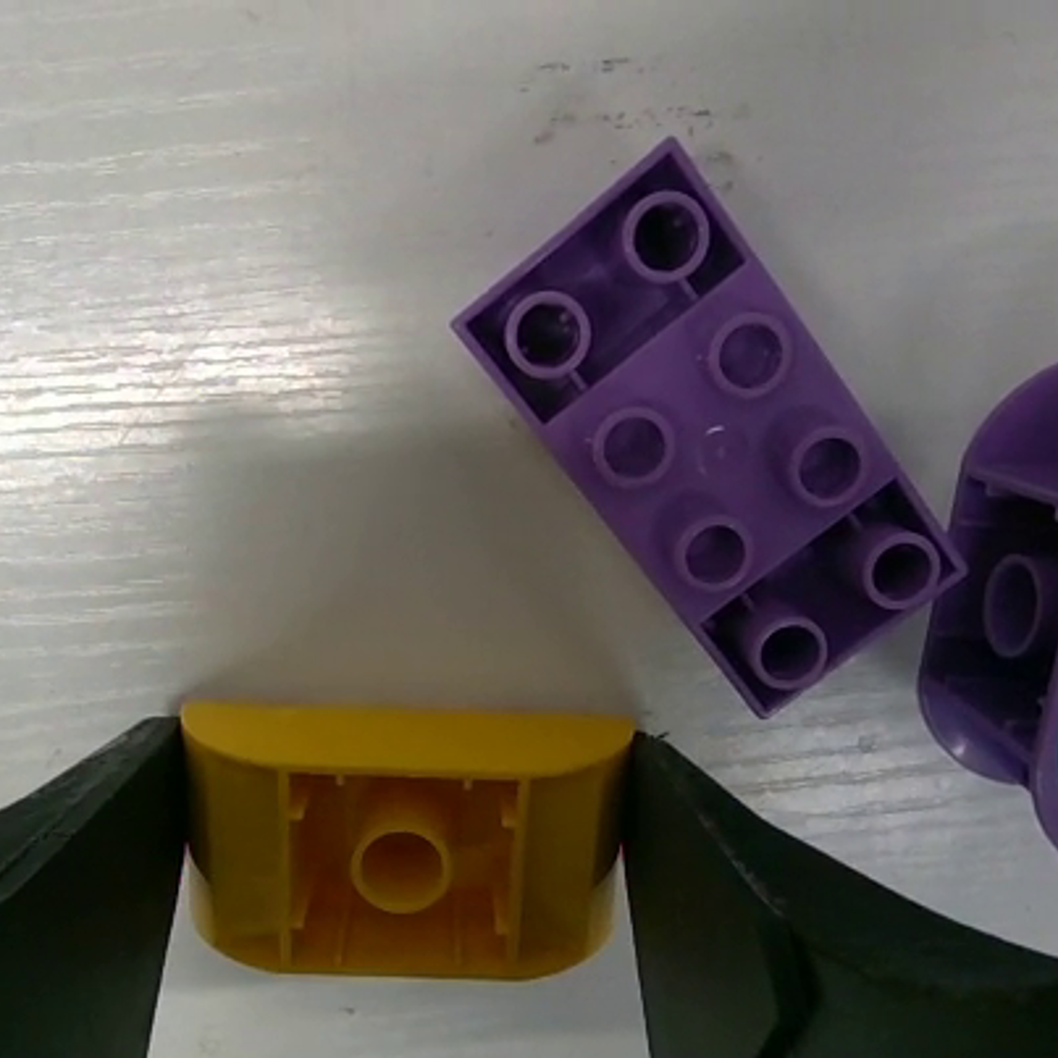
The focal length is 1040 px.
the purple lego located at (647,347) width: 0.031m
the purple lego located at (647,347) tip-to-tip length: 0.061m
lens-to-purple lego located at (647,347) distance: 0.116m
